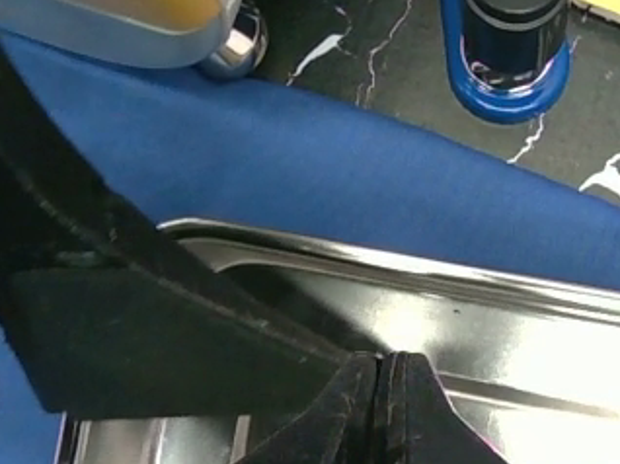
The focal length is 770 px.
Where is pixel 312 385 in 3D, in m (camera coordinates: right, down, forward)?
(0.001, 0.036, 0.180)

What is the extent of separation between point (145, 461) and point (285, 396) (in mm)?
78

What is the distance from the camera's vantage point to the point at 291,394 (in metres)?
0.18

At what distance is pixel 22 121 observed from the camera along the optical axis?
0.443 ft

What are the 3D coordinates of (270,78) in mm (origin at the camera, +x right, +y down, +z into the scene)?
(-12, -49, 253)

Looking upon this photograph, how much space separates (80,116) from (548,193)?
0.485ft

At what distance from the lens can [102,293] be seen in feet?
0.49

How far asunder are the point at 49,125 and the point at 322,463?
8.5cm

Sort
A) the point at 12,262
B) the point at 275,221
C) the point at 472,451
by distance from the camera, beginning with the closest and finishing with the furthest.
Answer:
the point at 472,451, the point at 12,262, the point at 275,221

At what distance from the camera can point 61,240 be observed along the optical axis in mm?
141

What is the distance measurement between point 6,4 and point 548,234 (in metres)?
0.16

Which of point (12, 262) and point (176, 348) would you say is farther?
point (176, 348)

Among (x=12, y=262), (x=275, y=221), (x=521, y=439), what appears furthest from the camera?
(x=275, y=221)

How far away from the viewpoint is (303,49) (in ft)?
0.83

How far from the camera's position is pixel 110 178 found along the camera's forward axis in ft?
0.83

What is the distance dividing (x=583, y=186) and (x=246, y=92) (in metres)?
0.11

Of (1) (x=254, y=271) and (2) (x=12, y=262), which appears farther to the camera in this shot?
(1) (x=254, y=271)

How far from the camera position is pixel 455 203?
228 mm

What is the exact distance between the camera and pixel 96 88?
25.4 centimetres

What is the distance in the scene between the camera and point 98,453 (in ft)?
0.70

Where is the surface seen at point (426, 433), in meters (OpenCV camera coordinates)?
(0.015, 0.026, 0.096)

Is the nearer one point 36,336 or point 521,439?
point 36,336

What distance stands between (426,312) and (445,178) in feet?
0.13
